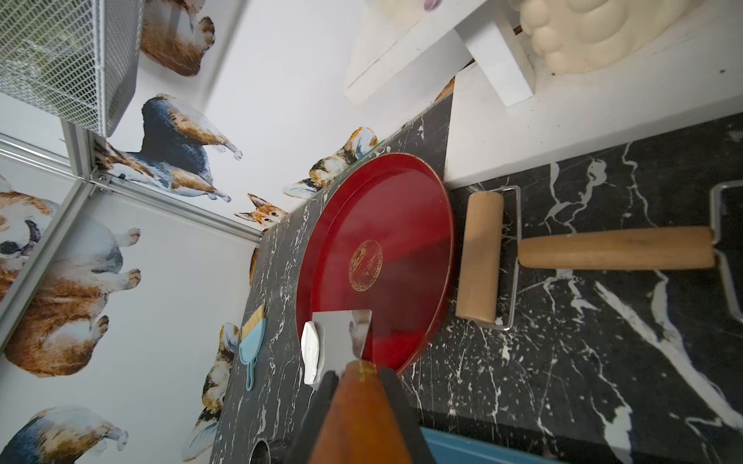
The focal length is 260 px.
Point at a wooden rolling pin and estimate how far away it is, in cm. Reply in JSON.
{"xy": [666, 248], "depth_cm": 14.0}
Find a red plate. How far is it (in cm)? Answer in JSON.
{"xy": [380, 247], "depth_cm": 36.1}
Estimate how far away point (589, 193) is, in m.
0.196
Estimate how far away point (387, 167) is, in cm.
39.0
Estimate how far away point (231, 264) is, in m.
0.798
